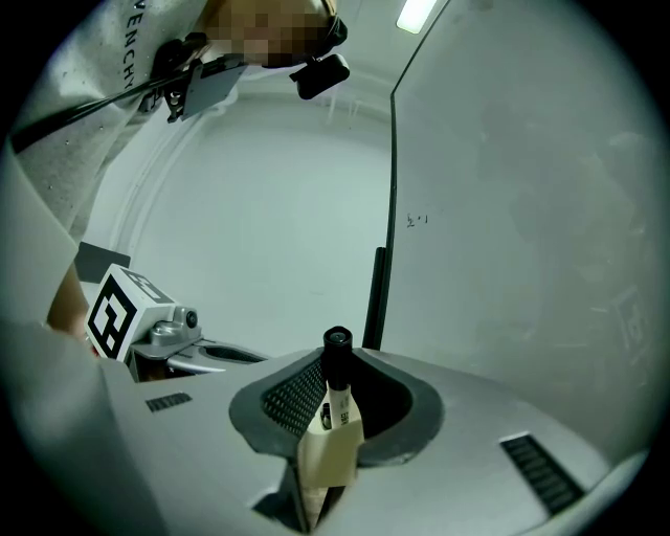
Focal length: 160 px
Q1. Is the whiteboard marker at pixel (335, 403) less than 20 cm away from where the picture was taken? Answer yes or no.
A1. yes

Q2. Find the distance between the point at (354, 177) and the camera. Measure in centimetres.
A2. 158.9 cm

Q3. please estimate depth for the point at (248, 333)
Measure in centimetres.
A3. 116.7 cm

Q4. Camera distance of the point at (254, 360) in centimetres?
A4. 13.5 cm

